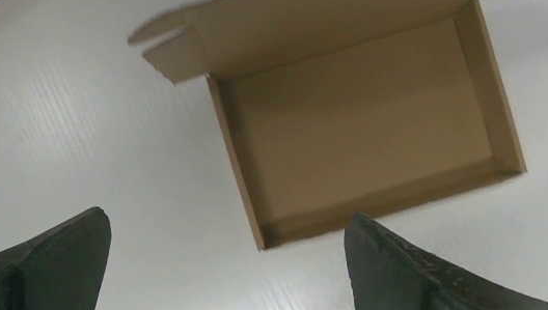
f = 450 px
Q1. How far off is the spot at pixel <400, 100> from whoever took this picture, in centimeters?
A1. approximately 35.3 centimeters

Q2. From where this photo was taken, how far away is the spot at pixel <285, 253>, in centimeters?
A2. approximately 34.8 centimeters

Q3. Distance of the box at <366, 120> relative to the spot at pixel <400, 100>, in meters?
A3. approximately 0.030 meters

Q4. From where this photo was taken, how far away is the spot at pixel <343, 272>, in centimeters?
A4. approximately 35.0 centimeters

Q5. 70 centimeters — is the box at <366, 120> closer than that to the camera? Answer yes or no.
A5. yes

